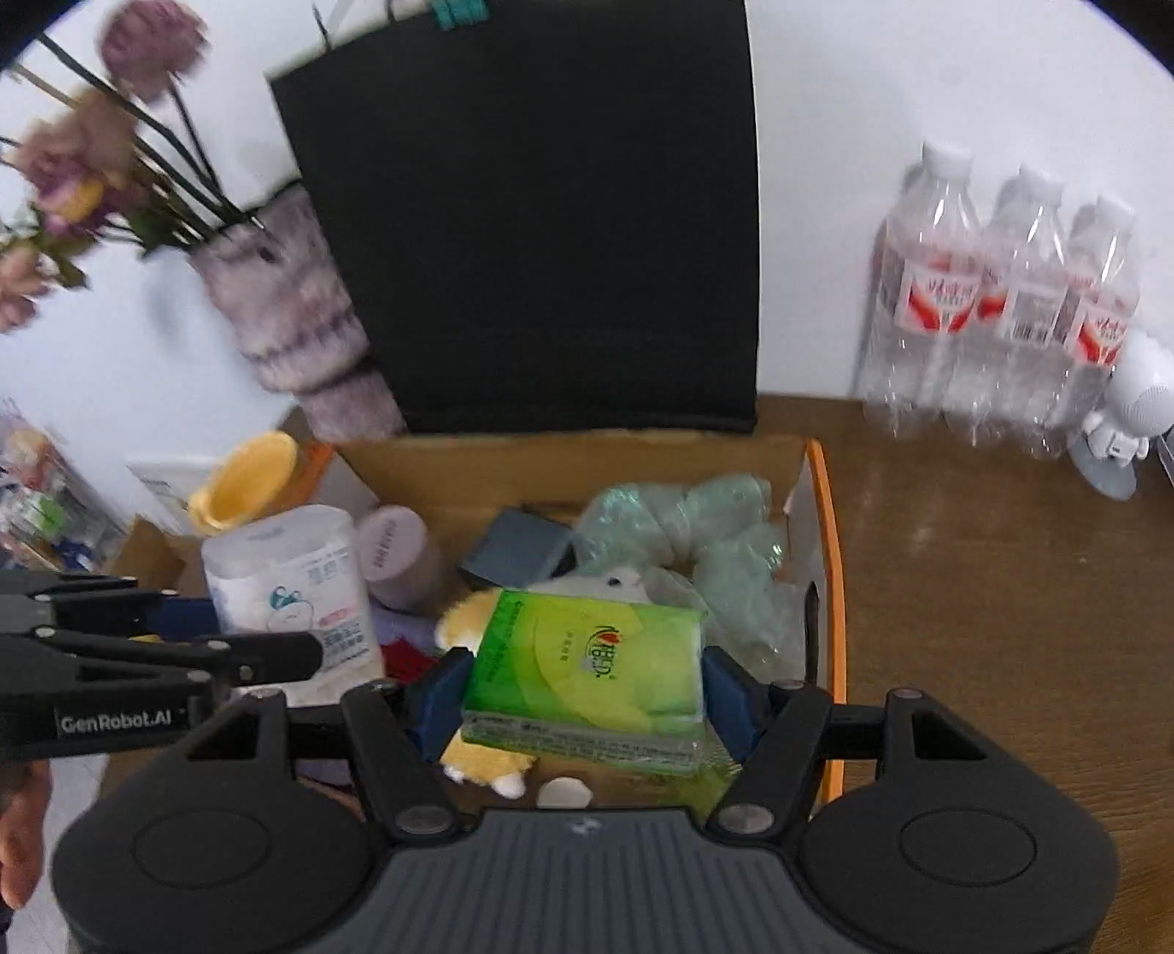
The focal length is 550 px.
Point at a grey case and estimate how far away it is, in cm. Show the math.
Pixel: (517, 554)
Edges: (472, 549), (572, 547)
Span in the image = sqrt((572 - 472)^2 + (549 - 547)^2) = 100 px
Actual span: about 6.4 cm
Depth = focal length * actual span / span in the image = 550 * 6.4 / 100 = 35.2 cm
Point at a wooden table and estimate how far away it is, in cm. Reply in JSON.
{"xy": [990, 550], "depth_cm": 30.9}
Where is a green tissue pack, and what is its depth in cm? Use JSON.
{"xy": [588, 675], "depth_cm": 12.9}
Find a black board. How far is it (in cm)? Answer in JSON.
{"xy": [528, 220], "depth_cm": 24.6}
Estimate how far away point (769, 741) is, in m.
0.075
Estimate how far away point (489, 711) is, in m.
0.121
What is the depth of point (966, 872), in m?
0.039
